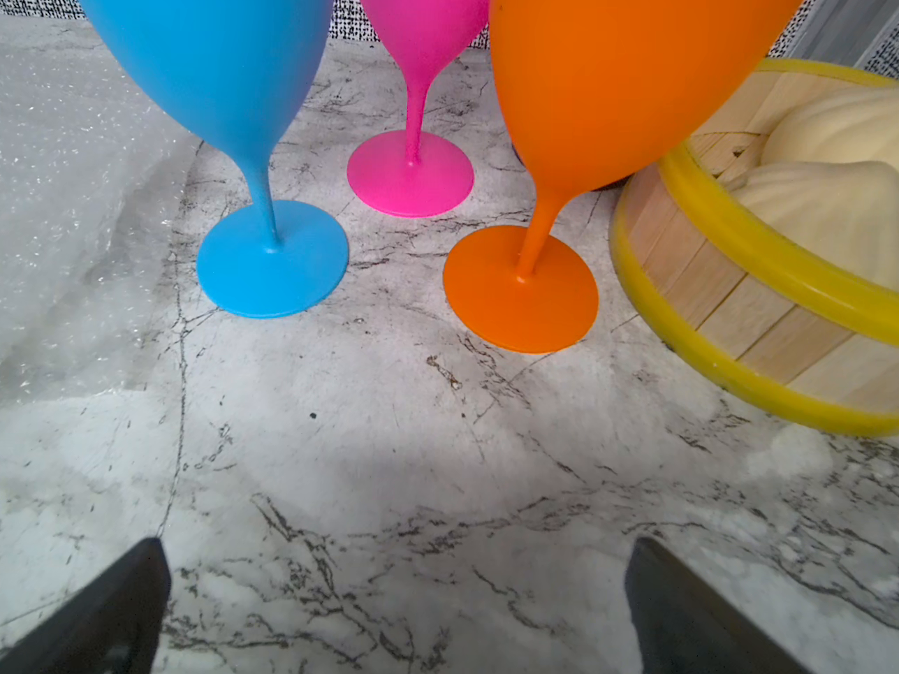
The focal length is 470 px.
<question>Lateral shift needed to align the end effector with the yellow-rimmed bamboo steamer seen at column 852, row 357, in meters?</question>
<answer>0.157 m to the right</answer>
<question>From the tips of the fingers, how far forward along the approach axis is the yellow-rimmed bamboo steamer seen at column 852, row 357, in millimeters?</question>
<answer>78 mm</answer>
